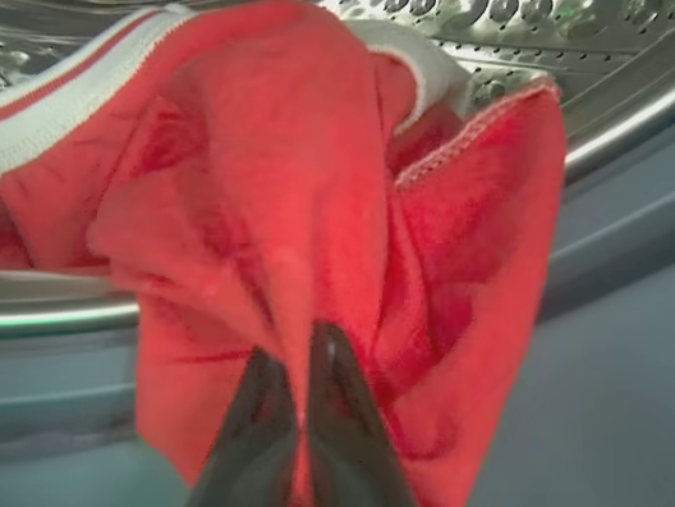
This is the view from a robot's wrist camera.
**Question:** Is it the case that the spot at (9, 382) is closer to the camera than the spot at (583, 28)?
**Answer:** yep

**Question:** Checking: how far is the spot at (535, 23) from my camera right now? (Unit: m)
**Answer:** 0.297 meters

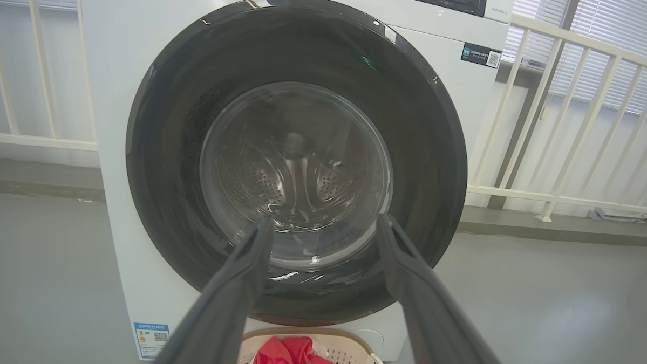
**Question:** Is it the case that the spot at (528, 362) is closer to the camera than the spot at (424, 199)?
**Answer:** nope

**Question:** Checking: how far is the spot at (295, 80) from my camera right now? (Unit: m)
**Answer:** 0.388 meters

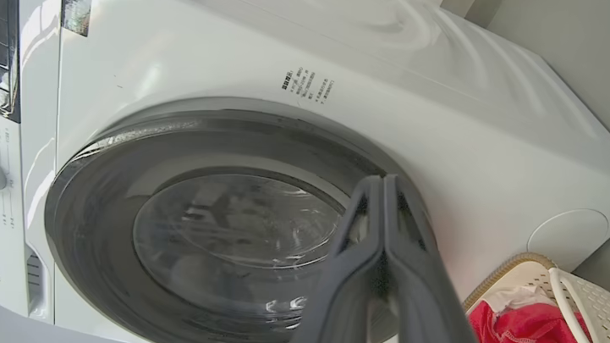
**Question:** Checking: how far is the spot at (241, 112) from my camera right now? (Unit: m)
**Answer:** 0.411 meters

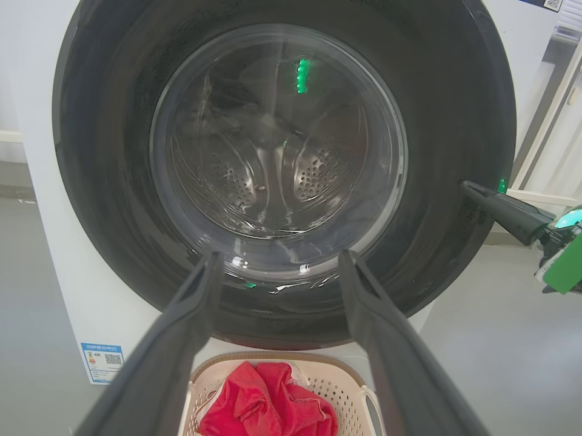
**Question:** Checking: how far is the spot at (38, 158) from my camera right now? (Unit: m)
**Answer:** 0.337 meters

